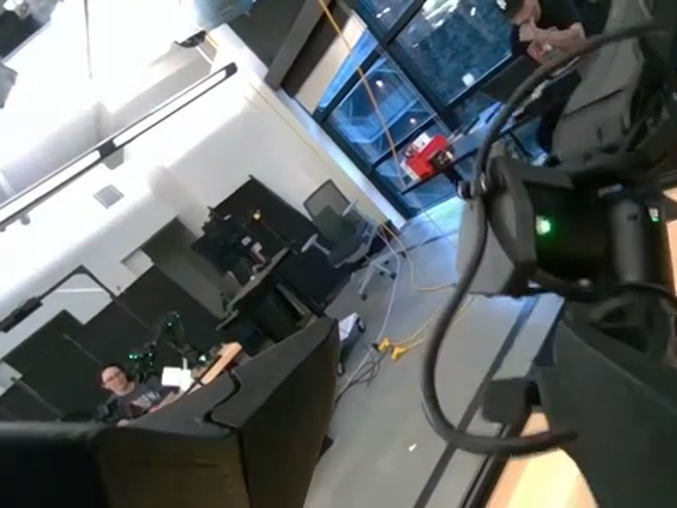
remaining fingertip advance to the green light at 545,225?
0.141 metres.
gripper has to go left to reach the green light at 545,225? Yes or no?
No.
